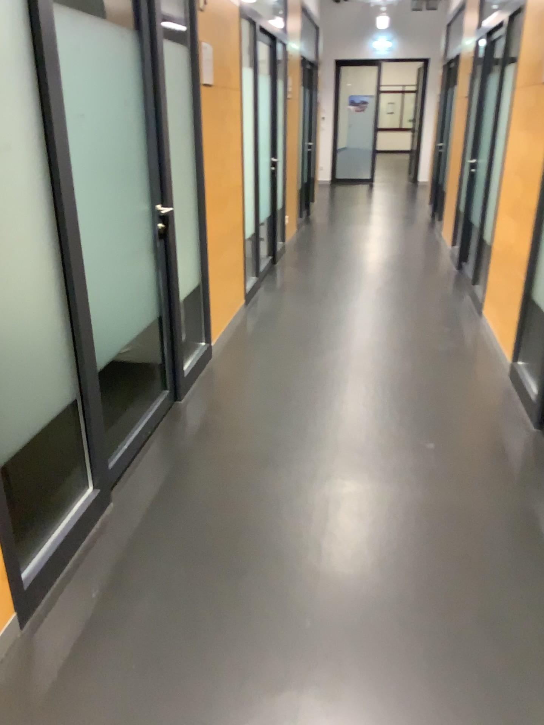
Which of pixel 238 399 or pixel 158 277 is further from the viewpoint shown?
pixel 238 399

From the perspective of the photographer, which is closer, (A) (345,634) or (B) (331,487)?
(A) (345,634)

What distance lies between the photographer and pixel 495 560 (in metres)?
2.06

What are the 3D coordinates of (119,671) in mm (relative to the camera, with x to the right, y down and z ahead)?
(-420, 876, 1652)

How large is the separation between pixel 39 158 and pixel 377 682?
1.76m

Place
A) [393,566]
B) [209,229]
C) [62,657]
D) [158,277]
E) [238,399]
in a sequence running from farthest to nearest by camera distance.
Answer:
[209,229] > [238,399] > [158,277] > [393,566] > [62,657]

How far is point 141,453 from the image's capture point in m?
2.69

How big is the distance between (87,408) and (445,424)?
1713mm

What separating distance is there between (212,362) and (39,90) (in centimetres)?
215

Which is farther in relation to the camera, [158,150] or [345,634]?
[158,150]

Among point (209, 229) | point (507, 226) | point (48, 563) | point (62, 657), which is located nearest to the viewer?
point (62, 657)

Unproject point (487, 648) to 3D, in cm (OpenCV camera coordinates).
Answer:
(62, 85, 172)

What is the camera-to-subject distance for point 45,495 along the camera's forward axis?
231cm

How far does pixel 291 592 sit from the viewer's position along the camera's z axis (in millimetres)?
1925

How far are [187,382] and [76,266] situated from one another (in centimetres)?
152

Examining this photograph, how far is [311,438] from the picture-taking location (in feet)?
9.28

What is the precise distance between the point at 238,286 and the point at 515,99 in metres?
2.08

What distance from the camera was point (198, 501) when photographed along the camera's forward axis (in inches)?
93.9

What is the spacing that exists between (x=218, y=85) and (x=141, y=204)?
1125mm

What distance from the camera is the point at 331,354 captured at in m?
3.81

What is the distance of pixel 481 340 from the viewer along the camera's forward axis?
159 inches

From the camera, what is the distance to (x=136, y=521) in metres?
2.27

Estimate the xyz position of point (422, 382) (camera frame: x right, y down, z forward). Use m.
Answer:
(0.86, 0.16, 3.40)
